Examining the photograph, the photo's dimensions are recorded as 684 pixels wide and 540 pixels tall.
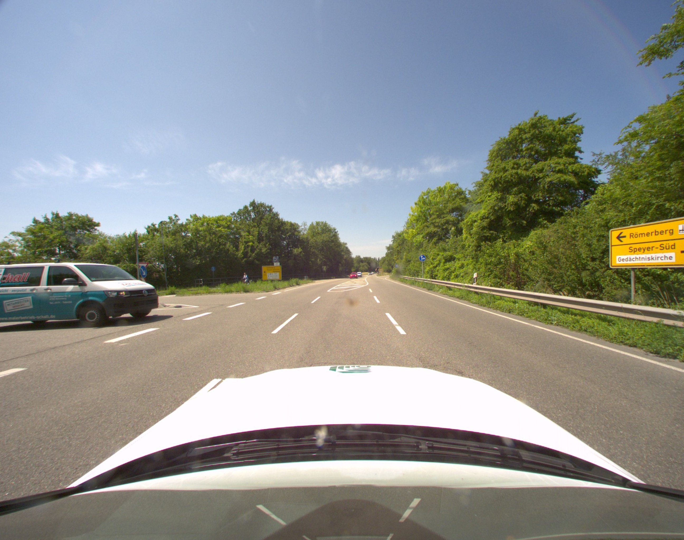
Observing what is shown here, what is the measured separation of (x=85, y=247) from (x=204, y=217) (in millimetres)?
14944

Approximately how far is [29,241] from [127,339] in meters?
36.2

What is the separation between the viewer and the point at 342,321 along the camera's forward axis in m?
7.60

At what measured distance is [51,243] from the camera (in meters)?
28.0

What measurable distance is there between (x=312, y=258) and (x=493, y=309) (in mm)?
55322

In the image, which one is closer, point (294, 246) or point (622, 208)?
point (622, 208)

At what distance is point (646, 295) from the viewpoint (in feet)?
20.9

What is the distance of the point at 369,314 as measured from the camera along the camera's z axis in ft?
28.3

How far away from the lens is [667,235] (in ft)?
17.9

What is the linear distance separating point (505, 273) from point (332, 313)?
9.55m

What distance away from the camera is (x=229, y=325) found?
7146mm

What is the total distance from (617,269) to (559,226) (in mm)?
4876

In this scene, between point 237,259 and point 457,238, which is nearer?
point 457,238

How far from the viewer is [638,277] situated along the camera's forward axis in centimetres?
736

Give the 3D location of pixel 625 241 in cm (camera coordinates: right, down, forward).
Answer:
(691, -67, 636)

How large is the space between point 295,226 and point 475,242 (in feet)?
150

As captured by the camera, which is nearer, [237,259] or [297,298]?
[297,298]

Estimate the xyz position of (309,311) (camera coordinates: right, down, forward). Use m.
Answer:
(-1.37, 1.56, 9.32)

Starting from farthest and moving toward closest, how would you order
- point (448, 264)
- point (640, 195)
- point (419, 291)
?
point (448, 264)
point (419, 291)
point (640, 195)

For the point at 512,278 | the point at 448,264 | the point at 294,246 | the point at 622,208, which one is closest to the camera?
the point at 622,208

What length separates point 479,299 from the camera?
10937 mm

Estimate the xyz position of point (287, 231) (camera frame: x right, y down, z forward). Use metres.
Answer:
(-11.79, -7.27, 51.13)

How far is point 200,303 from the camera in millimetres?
12904
